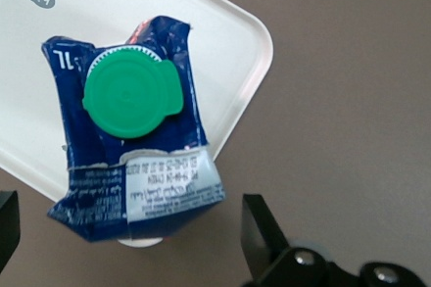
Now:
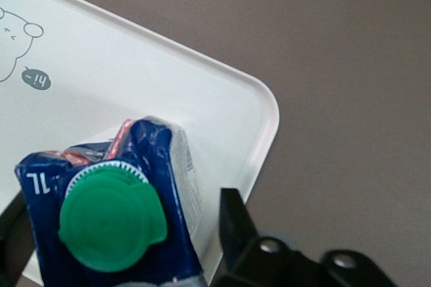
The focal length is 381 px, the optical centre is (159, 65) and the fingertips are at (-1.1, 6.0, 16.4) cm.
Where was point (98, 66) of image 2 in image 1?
out of view
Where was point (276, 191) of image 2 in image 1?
[261, 124]
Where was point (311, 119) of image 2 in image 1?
[302, 61]
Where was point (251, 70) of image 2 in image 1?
[251, 9]
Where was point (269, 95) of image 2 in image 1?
[266, 34]
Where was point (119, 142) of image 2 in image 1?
[140, 33]
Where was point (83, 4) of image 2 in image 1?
out of view
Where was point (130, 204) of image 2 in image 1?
[151, 78]
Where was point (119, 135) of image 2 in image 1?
[137, 29]
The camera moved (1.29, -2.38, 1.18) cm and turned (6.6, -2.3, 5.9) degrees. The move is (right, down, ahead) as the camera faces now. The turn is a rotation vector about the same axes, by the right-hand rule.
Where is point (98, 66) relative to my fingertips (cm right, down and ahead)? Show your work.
Same point in image 1: out of view, so can't triangulate
Depth by eye ≈ 33.4 cm
Right of the camera = (x − centre x) × depth ÷ focal length = (98 − 159) × 33.4 ÷ 381 = -5.3 cm
Down from the camera = (y − centre y) × depth ÷ focal length = (66 − 65) × 33.4 ÷ 381 = 0.1 cm
Offset = (right, down, depth) − fingertips = (-5.3, 0.1, 33.4) − (-1.1, 6.0, 16.4) = (-4.2, -5.9, 17.0) cm
Would the fingertips close on that exact spot? no
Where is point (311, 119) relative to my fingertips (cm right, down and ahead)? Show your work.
Same point in image 1: (302, 61)
Lens distortion: small
Without the rotation = (302, 61) rotated by (-6.6, 2.3, -5.9) degrees = (321, 89)
Shift in y = 89 − 119 = -30 px
Pixels from centre = 89 − 65 = 24 px
Depth = (focal length × move down − pixels from centre × move ahead) ÷ shift = (381 × (-2.38) − 24 × 1.18) ÷ (-30) = (-906.78 − 28.32) ÷ (-30) = -935.1 ÷ (-30) = 31.2 cm
Right of the camera ≈ 12.6 cm
Down from the camera ≈ 4.4 cm
Offset = (right, down, depth) − fingertips = (12.6, 4.4, 31.2) − (-1.1, 6.0, 16.4) = (13.7, -1.6, 14.8) cm
Would the fingertips close on that exact spot? no
